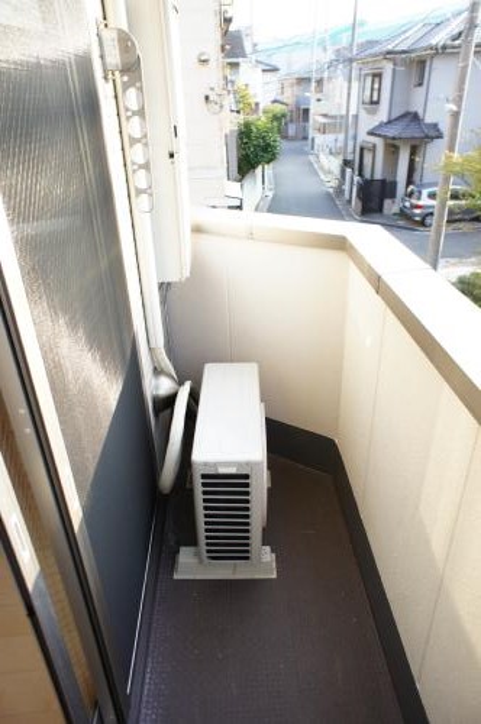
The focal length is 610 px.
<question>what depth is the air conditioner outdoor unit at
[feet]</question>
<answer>Approx. 6.5 feet.</answer>
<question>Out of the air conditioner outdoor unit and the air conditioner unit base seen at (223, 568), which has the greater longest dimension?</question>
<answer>The air conditioner outdoor unit.</answer>
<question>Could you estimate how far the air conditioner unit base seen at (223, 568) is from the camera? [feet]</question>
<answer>Approx. 7.1 feet.</answer>
